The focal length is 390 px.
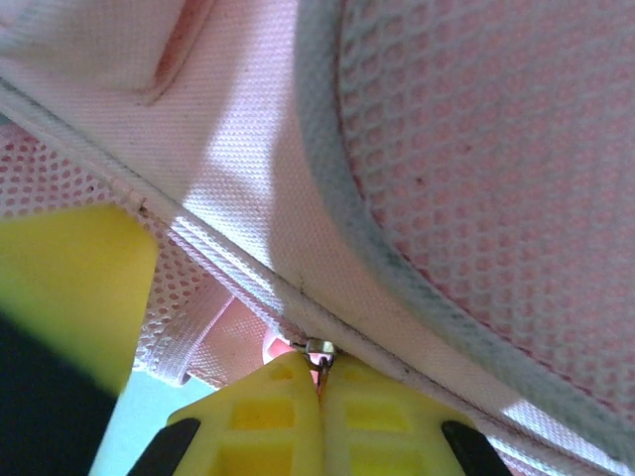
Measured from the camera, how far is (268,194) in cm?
7.6

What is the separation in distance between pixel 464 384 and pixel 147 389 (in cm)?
14.1

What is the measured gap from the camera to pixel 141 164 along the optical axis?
0.276 ft

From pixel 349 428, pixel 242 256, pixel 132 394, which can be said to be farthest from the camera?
pixel 132 394

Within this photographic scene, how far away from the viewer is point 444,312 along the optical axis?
0.073 meters

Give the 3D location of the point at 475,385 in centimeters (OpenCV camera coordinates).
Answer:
(3.2, 2.9, 7.7)

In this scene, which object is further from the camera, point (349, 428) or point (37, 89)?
point (37, 89)

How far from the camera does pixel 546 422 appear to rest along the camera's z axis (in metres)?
0.075

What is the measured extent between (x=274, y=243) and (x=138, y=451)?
0.158 m

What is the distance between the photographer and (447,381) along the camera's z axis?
0.080 meters

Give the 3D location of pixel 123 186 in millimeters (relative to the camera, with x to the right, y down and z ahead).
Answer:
(-43, -11, 86)

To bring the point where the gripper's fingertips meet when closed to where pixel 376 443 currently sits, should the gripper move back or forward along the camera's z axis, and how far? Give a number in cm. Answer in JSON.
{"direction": "back", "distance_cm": 3.5}

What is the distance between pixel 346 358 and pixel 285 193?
40 millimetres

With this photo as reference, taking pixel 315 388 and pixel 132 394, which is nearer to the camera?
pixel 315 388

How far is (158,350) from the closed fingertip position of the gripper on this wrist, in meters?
0.048

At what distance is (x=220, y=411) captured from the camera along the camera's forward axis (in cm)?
6.7

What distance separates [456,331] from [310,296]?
0.030 m

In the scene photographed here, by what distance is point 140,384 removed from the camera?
0.167m

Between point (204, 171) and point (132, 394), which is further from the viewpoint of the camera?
point (132, 394)

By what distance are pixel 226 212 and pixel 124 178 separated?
0.026 meters

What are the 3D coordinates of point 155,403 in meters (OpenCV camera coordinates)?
(-0.070, 0.072, 0.169)

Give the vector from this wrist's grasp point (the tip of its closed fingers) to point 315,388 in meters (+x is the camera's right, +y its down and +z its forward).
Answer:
(-0.001, -0.004, -0.018)

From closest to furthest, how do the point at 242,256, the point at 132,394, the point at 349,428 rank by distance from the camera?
the point at 349,428 < the point at 242,256 < the point at 132,394

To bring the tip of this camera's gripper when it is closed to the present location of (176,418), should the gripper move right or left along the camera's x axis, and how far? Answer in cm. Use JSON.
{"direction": "left", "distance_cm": 2.5}

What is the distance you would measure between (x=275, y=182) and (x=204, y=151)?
16mm

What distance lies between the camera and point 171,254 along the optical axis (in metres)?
0.098

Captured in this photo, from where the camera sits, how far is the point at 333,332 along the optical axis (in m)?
0.083
